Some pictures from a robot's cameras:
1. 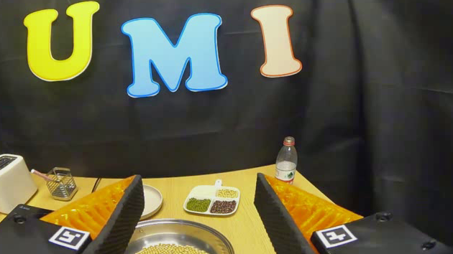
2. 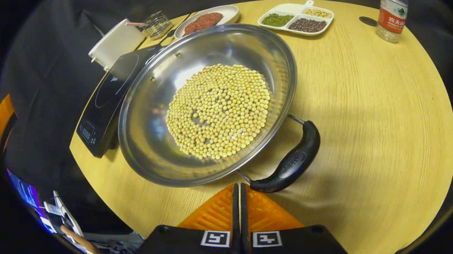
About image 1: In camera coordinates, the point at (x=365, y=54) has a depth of 718 mm.
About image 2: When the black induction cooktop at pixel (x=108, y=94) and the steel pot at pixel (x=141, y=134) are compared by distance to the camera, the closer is the steel pot.
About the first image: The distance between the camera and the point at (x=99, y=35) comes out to 652 mm.
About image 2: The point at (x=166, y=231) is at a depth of 68 mm.
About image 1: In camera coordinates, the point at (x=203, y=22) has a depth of 720 mm.
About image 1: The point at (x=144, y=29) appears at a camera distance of 681 mm.
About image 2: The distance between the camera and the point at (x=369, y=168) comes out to 131 mm.
